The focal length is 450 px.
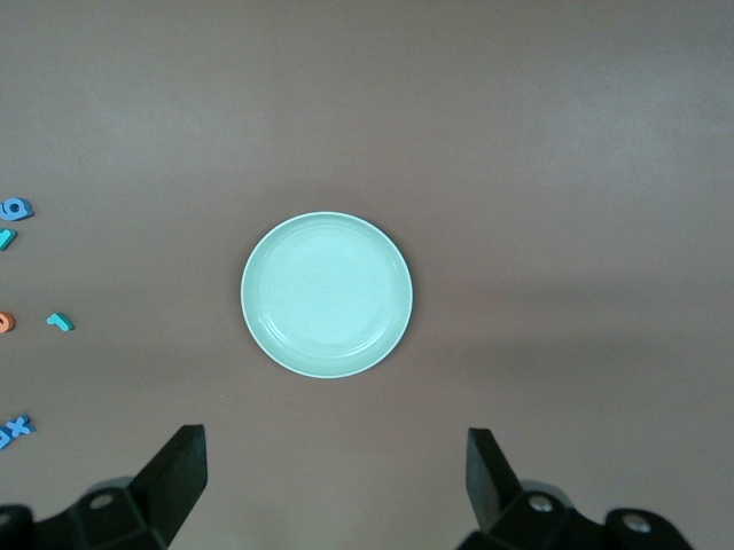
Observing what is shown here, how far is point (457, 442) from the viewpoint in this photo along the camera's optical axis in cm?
57.5

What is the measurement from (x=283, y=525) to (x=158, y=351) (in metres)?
0.291

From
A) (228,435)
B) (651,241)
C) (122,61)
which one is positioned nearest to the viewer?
(122,61)

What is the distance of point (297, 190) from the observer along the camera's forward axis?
51.5 centimetres

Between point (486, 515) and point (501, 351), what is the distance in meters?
0.448

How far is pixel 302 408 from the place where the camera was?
56.8cm

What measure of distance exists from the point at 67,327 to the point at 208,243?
20.8 centimetres

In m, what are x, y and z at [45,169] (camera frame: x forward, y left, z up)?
(0.512, 0.378, 0.126)

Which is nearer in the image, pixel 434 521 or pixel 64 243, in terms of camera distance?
pixel 64 243

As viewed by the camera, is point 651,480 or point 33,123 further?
point 651,480

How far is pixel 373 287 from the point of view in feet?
1.738

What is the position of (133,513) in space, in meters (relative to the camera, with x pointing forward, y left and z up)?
(0.105, 0.056, -0.057)

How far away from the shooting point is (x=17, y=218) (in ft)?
1.684

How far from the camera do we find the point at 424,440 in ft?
1.885

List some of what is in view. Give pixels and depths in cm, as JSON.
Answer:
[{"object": "orange letter", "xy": [6, 324], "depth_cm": 53.9}, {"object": "green plate", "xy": [327, 293], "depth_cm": 53.3}]

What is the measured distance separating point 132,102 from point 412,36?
12.68 inches

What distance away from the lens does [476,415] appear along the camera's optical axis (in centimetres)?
56.7

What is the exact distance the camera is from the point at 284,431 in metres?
0.574
